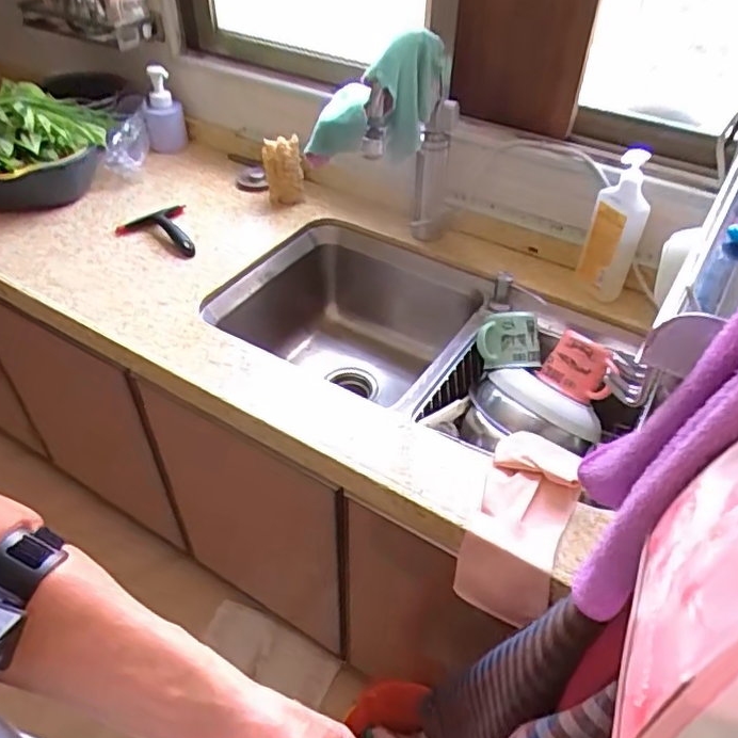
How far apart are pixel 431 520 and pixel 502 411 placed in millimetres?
244

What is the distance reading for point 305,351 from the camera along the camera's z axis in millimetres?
1276

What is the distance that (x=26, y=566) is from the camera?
1.274 feet

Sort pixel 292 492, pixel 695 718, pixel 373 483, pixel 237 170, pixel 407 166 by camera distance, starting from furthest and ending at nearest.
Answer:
1. pixel 237 170
2. pixel 292 492
3. pixel 407 166
4. pixel 373 483
5. pixel 695 718

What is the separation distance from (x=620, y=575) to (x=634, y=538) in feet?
0.10

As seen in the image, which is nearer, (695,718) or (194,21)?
(695,718)

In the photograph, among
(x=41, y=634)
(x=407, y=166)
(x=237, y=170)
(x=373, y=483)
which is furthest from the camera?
(x=237, y=170)

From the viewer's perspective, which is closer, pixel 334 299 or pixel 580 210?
pixel 580 210

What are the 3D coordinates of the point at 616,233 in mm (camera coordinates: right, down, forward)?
(379, -208, 949)

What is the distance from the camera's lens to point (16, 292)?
1.06m

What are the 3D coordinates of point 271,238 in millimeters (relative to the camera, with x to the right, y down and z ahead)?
(-183, -245, 1170)

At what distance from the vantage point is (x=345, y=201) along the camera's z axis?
120.9 cm

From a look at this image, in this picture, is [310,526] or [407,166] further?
[310,526]

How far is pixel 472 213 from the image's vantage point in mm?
1120

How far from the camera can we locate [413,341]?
4.037 ft

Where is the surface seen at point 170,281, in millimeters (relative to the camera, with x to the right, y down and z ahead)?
(-343, -152, 1077)

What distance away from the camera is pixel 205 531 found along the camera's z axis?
1.32m

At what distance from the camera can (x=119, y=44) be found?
4.338 feet

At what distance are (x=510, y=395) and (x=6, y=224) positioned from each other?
99.9 centimetres

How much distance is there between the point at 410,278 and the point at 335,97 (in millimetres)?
360

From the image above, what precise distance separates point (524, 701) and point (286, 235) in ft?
2.83

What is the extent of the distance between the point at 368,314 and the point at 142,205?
51.0 cm

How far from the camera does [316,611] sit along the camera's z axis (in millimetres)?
1277
